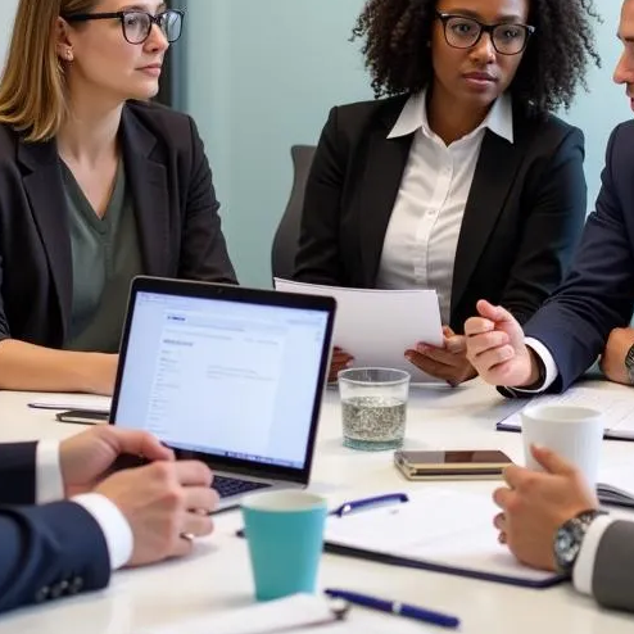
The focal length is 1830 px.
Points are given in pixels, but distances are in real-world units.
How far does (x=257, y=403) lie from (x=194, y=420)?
3.6 inches

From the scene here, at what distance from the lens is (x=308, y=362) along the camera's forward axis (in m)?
2.15

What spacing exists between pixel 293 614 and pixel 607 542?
32 cm

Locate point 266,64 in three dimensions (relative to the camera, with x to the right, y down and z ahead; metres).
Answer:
(-0.15, -0.73, 5.23)

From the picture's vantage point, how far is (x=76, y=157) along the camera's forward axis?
3.22 metres

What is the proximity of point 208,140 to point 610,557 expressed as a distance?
3708mm

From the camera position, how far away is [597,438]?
205 centimetres

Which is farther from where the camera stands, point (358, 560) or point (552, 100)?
point (552, 100)

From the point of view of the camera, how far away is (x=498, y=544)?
196 cm

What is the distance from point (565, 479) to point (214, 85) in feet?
11.7

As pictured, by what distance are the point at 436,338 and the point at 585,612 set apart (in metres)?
1.03

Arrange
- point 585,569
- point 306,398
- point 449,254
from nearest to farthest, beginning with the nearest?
point 585,569 → point 306,398 → point 449,254

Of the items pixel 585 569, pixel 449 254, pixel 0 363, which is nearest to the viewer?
pixel 585 569

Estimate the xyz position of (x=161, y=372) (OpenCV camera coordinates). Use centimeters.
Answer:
(-19, 7, 225)

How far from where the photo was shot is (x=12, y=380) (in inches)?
113

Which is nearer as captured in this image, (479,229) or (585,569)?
(585,569)

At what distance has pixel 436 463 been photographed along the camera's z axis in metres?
2.27

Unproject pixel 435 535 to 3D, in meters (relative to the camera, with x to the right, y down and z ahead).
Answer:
(0.13, 0.24, 1.99)

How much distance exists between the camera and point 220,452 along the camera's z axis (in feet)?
7.22

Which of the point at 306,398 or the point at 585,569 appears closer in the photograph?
the point at 585,569

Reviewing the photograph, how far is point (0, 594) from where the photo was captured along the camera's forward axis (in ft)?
5.65

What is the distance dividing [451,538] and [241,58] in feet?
11.3

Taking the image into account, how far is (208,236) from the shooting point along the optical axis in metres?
3.32
